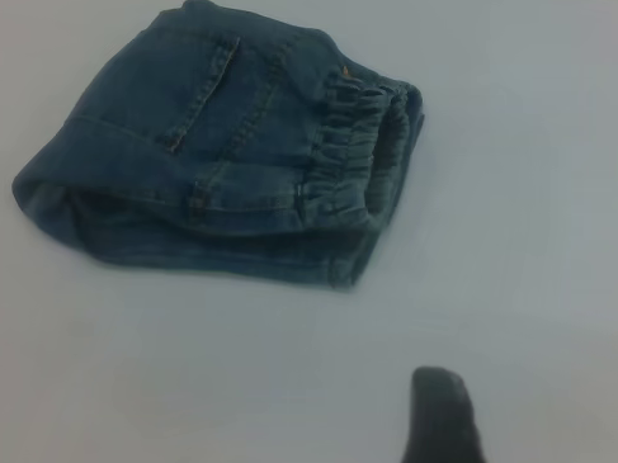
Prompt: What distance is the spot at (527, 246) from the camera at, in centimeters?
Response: 54.3 cm

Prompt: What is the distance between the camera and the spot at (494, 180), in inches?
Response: 22.9 in

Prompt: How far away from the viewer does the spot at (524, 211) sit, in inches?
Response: 22.2 in

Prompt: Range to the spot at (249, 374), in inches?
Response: 18.9 in

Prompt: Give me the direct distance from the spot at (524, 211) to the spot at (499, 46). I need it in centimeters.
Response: 18.7 cm

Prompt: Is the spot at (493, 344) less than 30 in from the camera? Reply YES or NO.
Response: YES

